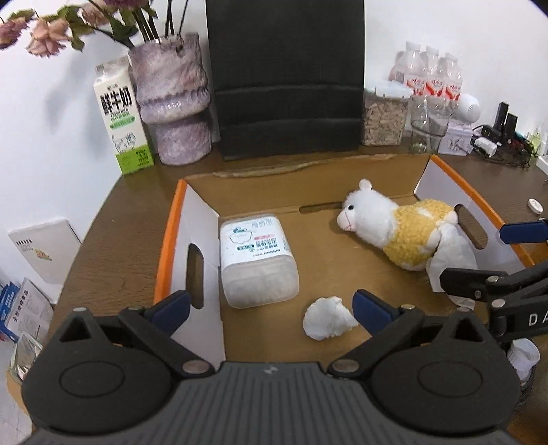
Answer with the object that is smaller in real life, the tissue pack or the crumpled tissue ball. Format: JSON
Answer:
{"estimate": "crumpled tissue ball"}
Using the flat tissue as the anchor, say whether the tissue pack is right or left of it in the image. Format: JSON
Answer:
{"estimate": "left"}
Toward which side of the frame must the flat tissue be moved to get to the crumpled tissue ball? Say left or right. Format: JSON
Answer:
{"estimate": "left"}
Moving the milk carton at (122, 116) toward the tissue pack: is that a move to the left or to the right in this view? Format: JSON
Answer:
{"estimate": "right"}
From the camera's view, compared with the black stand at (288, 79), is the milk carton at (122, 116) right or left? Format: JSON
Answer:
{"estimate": "left"}
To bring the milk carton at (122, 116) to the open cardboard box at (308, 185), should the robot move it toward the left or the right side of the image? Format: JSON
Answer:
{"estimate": "right"}
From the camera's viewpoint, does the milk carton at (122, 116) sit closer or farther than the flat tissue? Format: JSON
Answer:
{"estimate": "farther"}
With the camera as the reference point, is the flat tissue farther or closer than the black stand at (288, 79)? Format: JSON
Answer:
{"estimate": "closer"}
